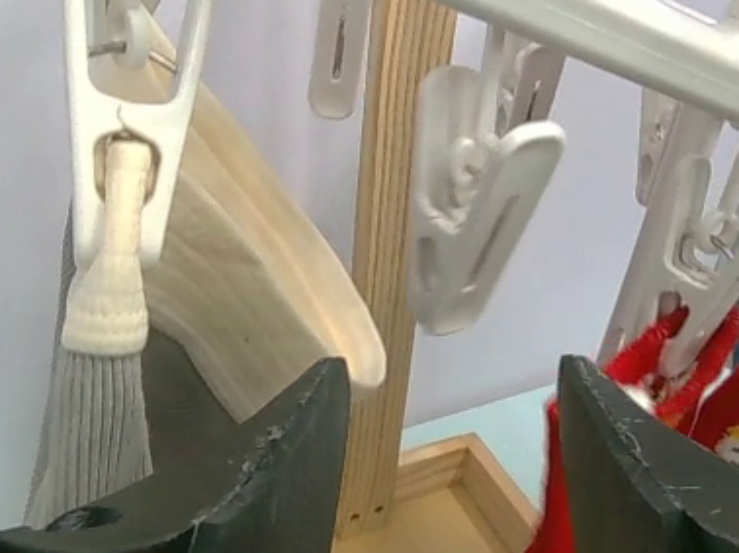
Operator: Q: lateral offset of the grey-beige sock at (104, 401) from the end effector's fingertips. (in cm)
Robot: left: 5.4 cm
